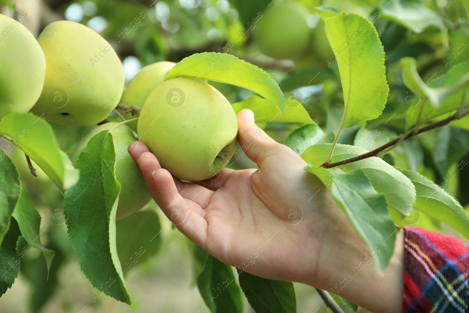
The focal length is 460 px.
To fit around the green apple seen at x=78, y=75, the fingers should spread 7 cm.
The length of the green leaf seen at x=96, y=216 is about 10 cm.
